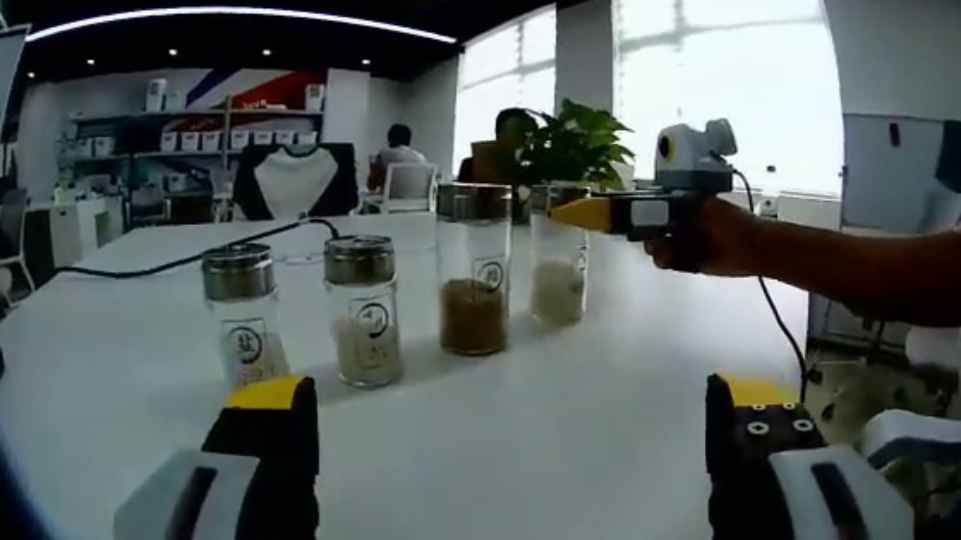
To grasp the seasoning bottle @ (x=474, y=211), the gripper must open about 5 cm.
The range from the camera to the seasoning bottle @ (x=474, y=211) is 24 cm.
